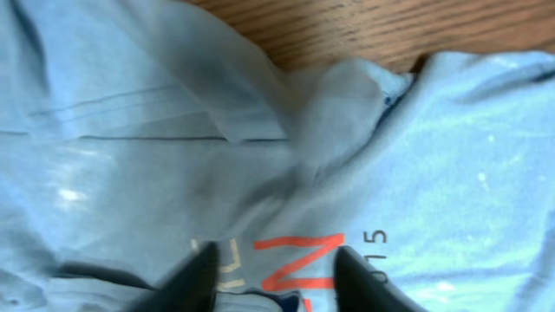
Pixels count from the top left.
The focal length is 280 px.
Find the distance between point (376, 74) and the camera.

13.3 cm

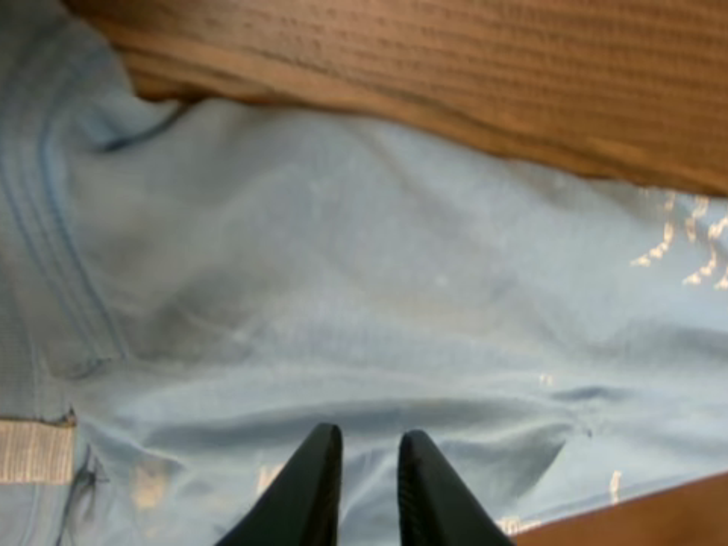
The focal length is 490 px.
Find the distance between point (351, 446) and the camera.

21.2 cm

